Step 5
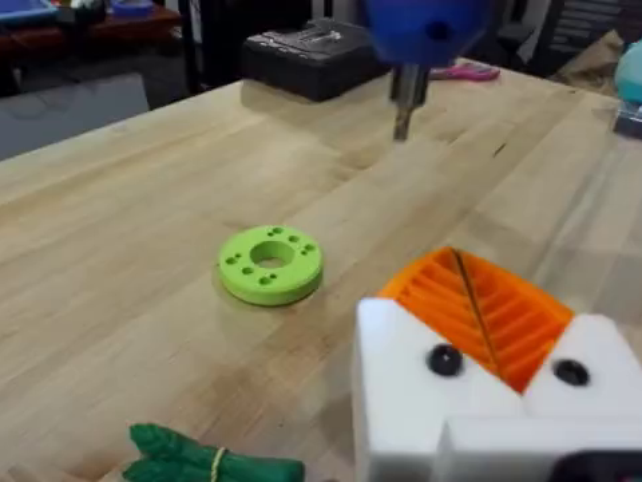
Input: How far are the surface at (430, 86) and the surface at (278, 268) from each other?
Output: 0.558 m
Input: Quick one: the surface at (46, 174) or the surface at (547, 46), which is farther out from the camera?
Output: the surface at (547, 46)
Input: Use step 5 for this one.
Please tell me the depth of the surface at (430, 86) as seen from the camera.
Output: 0.831 m
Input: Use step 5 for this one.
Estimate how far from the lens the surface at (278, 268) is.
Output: 0.406 m
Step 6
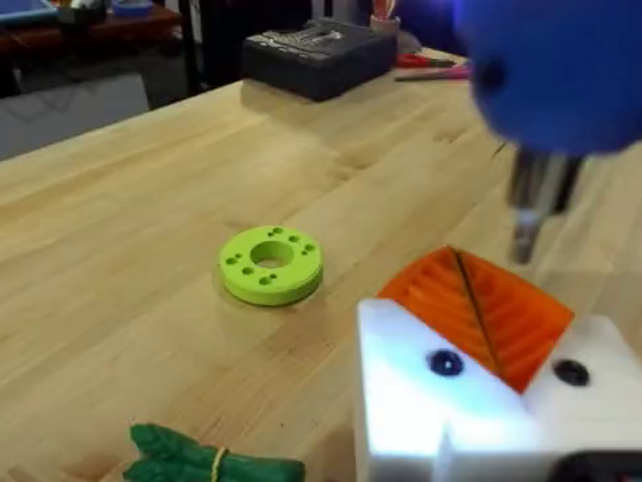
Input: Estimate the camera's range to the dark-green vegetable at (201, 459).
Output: 0.272 m
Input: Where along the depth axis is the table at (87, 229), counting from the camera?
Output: 0.470 m
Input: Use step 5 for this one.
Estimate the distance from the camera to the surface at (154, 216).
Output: 0.493 m
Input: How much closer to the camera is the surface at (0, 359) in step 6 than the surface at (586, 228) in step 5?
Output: 0.163 m
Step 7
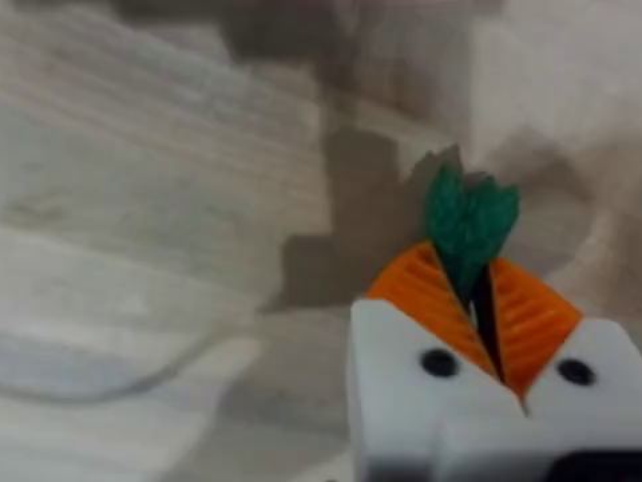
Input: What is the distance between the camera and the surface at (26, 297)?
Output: 0.195 m
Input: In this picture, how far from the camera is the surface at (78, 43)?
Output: 0.160 m
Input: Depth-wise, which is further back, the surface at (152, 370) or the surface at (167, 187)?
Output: the surface at (152, 370)
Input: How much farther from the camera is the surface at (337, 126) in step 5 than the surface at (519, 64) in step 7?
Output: 0.498 m
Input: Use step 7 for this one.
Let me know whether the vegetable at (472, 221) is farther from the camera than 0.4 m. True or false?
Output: false
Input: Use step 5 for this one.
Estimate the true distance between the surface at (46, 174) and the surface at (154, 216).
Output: 0.153 m
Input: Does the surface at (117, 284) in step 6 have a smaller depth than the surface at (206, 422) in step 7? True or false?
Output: false
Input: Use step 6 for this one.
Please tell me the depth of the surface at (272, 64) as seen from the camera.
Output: 0.763 m
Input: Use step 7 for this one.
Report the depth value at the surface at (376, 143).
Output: 0.189 m
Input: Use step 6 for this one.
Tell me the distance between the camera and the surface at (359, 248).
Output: 0.465 m
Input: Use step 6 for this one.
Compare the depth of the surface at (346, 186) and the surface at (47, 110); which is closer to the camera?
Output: the surface at (346, 186)
